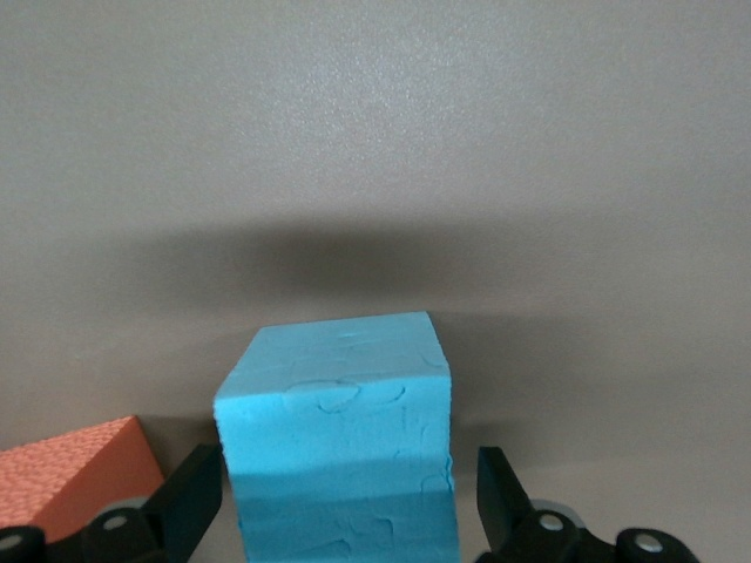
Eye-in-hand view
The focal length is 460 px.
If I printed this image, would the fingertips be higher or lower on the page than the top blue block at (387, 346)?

lower

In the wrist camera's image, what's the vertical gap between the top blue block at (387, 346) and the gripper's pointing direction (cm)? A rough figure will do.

up by 5 centimeters

